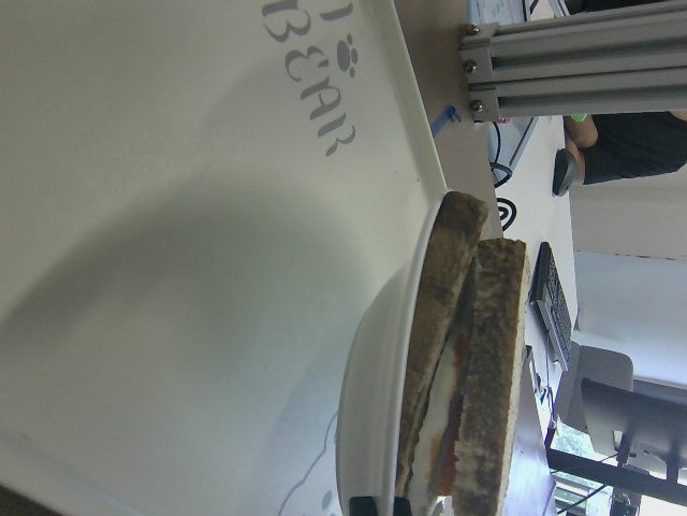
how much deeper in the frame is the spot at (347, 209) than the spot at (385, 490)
13.0cm

